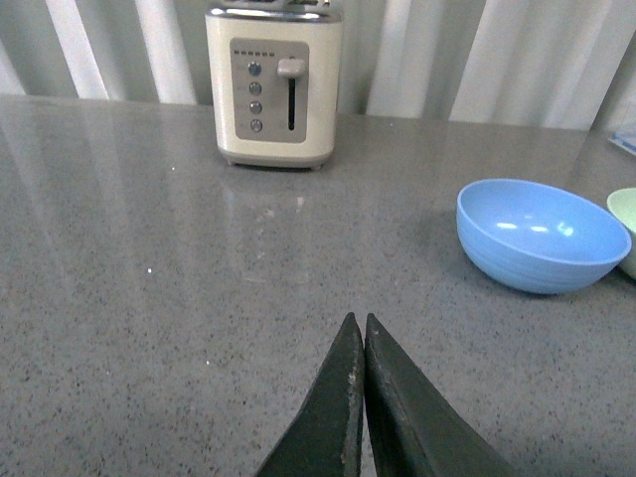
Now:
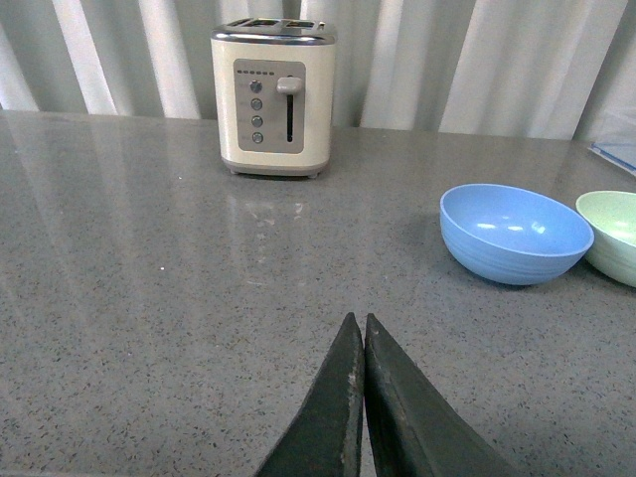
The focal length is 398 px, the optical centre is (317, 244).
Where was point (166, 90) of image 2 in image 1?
[160, 74]
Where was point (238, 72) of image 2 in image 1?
[235, 52]
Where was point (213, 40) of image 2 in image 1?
[207, 16]
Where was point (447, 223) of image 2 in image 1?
[464, 222]
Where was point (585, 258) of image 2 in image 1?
[618, 265]
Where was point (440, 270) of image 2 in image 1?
[456, 275]
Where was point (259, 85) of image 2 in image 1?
[258, 68]
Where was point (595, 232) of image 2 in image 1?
[632, 236]
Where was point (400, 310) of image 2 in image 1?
[413, 321]
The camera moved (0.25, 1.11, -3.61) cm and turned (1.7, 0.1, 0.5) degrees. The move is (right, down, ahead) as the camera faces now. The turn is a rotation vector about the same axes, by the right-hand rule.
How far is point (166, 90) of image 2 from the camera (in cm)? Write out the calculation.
Same point in image 1: (160, 74)
Lens distortion: small
Corrected for the turn = (160, 74) rotated by (-1.7, -0.1, -0.5) degrees = (160, 89)
Shift in x = 160 - 166 = -6 px, too small to triangulate
Depth ~ 74.9 cm
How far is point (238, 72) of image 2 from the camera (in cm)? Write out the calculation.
Same point in image 1: (235, 52)
Lens distortion: small
Corrected for the turn = (235, 52) rotated by (-1.7, -0.1, -0.5) degrees = (234, 67)
Shift in y = 67 - 72 = -5 px, too small to triangulate
Depth ~ 46.6 cm
